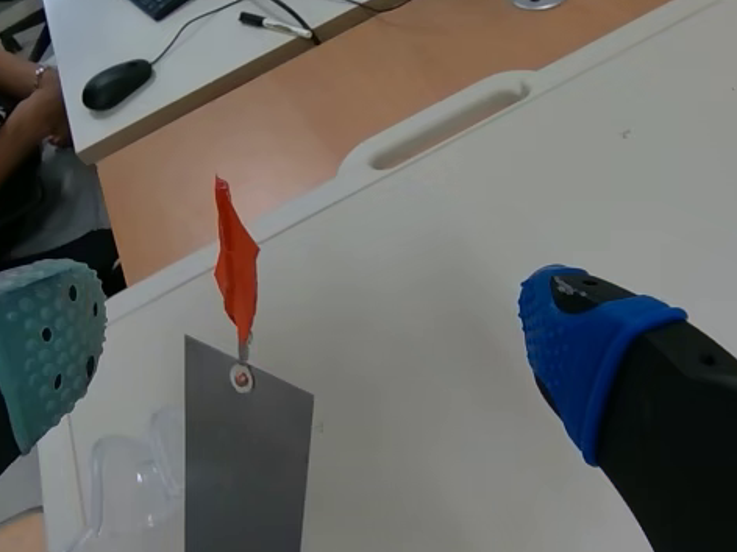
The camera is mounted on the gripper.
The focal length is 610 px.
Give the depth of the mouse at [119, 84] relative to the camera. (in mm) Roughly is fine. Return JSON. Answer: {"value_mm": 828}
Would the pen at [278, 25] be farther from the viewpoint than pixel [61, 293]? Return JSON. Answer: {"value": true}
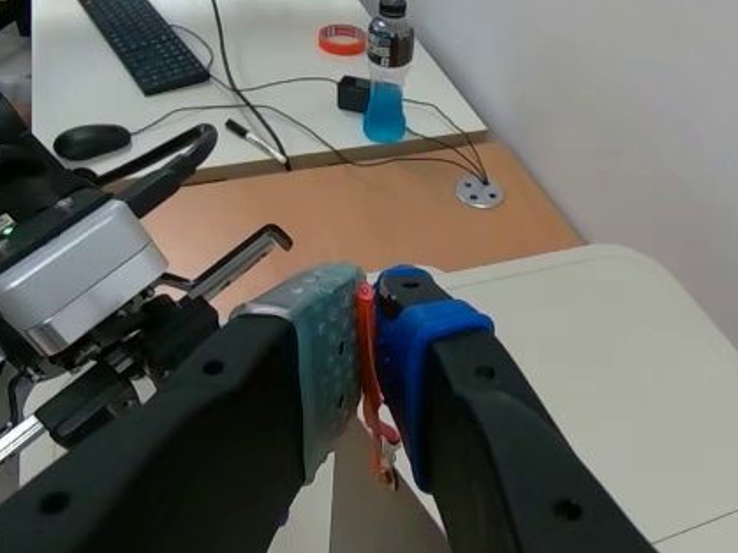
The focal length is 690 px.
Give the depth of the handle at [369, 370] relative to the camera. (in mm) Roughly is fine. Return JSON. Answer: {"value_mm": 126}
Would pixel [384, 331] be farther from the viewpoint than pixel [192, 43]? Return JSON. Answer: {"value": false}
